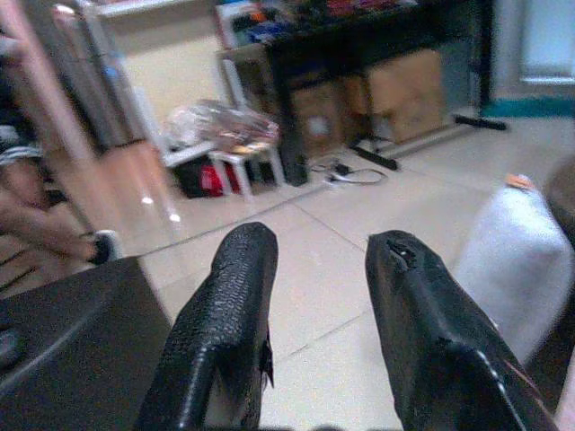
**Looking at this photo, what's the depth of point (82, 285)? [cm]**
88.4 centimeters

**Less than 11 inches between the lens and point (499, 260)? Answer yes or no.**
no

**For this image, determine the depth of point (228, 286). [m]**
0.067 meters

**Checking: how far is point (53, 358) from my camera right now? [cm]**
70.3 centimeters

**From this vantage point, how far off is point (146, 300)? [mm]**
968 millimeters

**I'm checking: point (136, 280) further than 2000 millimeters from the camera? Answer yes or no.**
no

